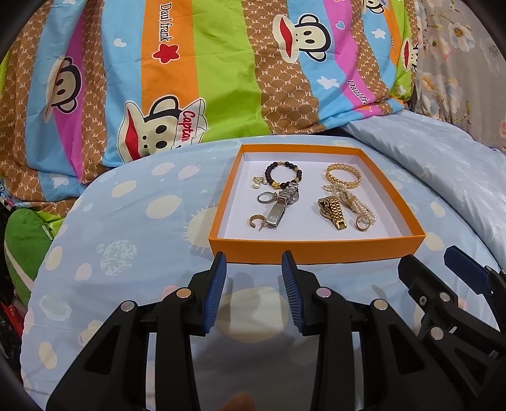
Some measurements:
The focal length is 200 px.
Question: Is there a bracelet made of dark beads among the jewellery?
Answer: Yes, a dark beaded bracelet is among the jewellery.

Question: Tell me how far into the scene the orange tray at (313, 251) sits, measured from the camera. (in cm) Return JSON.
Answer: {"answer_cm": 14.8}

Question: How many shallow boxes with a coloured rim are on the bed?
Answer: Just one.

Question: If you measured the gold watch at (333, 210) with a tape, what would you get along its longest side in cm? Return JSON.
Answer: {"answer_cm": 3.7}

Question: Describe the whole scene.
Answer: A shallow white box with an orange rim sits on a pale blue patterned bed and holds bracelets, watches and other jewellery. Behind it is a bright striped quilt printed with cartoon monkey faces, with a grey floral fabric at the upper right. Black gripper fingers reach in from the bottom of the view.

